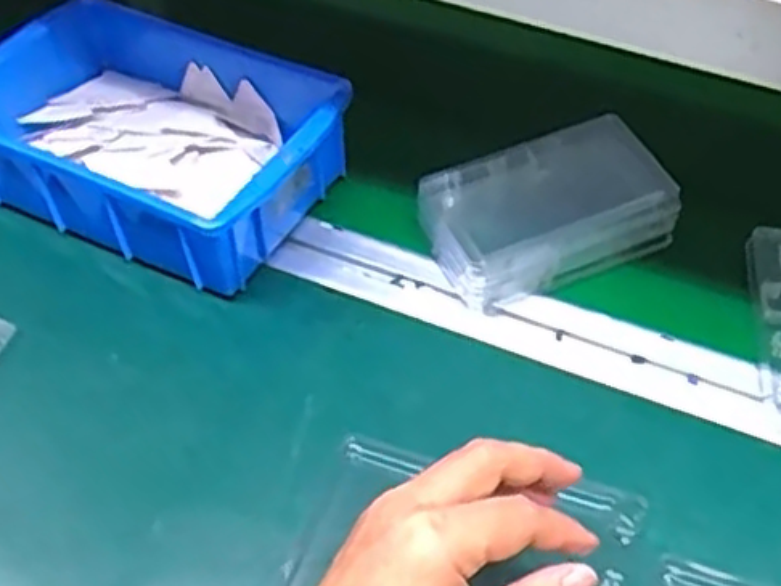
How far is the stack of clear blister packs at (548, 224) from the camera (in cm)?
54.9
